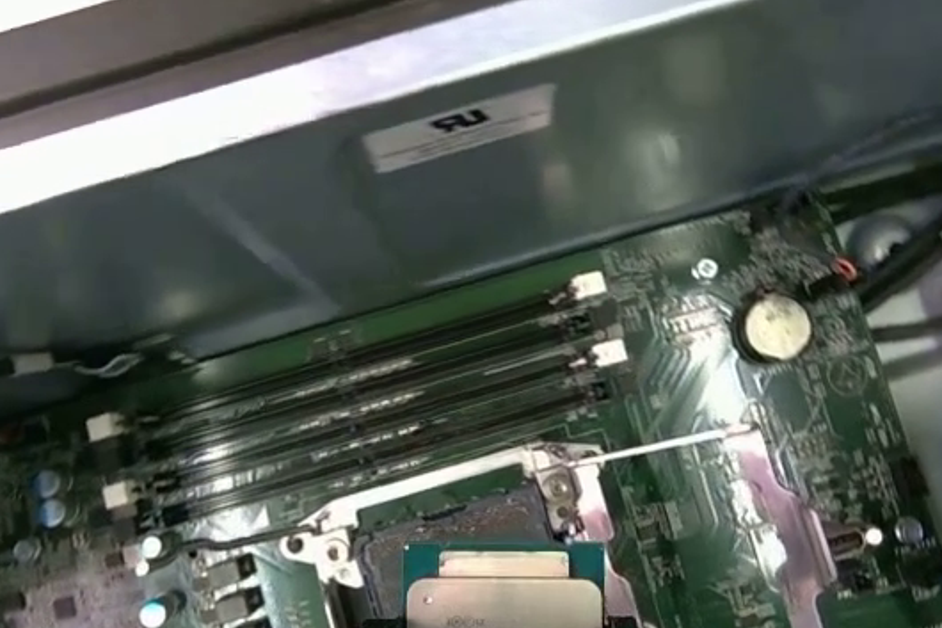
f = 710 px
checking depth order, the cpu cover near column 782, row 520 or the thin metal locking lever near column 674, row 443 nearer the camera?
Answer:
The cpu cover
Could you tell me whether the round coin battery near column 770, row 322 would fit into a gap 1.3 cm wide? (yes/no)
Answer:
No
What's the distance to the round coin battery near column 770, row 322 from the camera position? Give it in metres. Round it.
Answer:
0.21 m
